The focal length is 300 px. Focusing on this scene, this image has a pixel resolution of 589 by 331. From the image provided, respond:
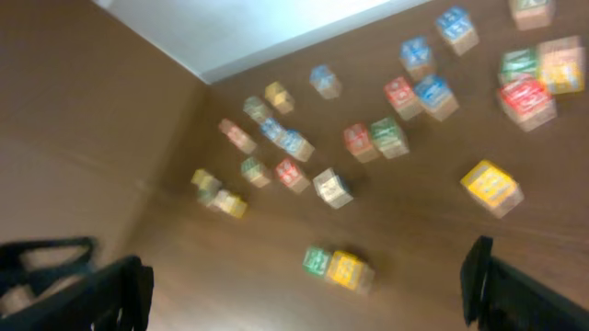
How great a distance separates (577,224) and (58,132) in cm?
103.4

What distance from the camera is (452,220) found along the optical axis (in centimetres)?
31.2

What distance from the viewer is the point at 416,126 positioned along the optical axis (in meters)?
0.394

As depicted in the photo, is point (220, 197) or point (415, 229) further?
point (220, 197)

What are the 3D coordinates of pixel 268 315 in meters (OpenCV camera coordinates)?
(-0.032, 0.207, 0.407)

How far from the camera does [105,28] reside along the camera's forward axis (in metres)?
0.879

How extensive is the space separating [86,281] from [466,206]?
13.07 inches

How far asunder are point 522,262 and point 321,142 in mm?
309

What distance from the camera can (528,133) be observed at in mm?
303

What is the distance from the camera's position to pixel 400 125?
1.347 feet

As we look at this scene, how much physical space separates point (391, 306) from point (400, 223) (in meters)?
0.090

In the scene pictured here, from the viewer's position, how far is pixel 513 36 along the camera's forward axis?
36.2cm

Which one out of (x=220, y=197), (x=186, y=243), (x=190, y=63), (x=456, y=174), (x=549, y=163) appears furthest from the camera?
(x=190, y=63)

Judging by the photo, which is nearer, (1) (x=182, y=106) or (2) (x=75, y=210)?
(2) (x=75, y=210)

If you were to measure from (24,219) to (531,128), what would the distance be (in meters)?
1.042

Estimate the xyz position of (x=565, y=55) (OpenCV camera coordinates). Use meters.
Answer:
(0.264, -0.105, 0.286)

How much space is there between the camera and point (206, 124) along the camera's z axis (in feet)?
2.753

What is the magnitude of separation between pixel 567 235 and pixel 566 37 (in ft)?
0.733

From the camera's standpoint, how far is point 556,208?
0.261m

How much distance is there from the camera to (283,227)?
465mm

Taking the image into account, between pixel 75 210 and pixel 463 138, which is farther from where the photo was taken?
pixel 75 210

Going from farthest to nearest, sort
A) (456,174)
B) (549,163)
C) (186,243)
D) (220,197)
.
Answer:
(186,243)
(220,197)
(456,174)
(549,163)

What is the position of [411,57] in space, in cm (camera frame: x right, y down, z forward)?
(16.8, -15.0, 41.5)
